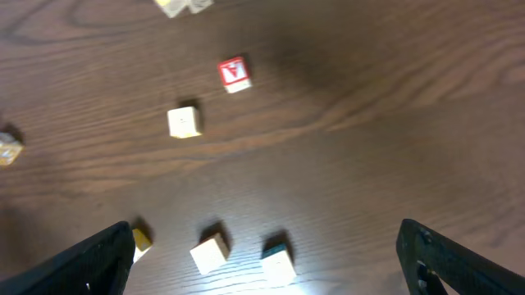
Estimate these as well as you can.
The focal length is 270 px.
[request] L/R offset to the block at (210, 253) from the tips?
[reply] Left 5.6 cm
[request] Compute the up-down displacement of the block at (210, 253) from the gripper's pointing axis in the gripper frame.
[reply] Down 16.0 cm
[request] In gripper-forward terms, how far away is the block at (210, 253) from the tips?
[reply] 14.7 cm
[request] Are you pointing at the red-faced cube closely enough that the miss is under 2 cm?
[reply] No
